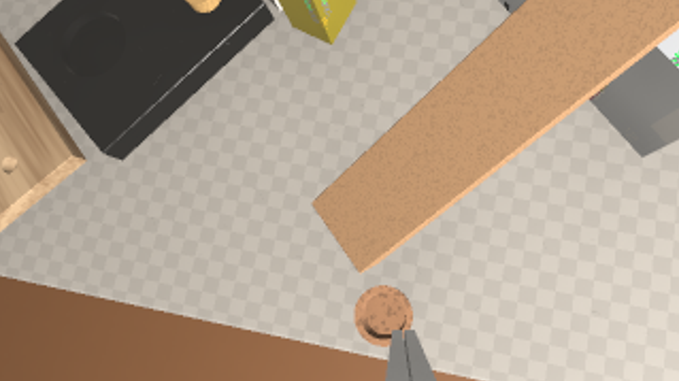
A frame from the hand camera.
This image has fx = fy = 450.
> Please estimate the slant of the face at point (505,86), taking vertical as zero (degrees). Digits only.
65
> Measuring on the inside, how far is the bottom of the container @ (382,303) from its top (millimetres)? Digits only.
12
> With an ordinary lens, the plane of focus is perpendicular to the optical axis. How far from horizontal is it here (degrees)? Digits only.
14
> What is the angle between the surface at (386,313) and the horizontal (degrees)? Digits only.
0
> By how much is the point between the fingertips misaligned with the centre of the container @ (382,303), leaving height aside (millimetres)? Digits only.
14
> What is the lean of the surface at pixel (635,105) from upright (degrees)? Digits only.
0
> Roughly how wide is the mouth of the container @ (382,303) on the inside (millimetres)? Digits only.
24
